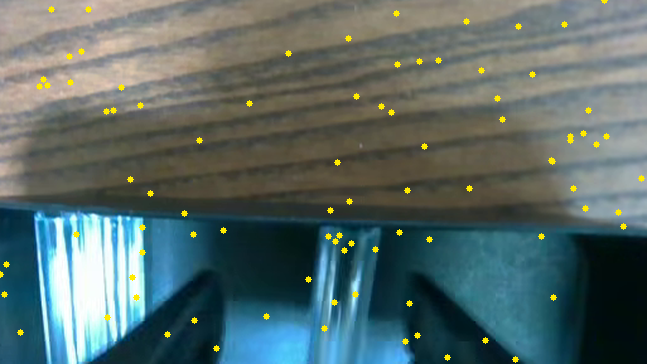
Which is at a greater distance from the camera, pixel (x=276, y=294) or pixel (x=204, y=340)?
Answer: Pixel (x=276, y=294)
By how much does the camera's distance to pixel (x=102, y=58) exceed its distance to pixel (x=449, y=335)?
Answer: 5.3 centimetres
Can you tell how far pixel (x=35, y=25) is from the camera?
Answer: 13.0 centimetres
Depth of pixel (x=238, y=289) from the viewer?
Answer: 13.3 centimetres
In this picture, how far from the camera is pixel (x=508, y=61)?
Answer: 11.4 centimetres
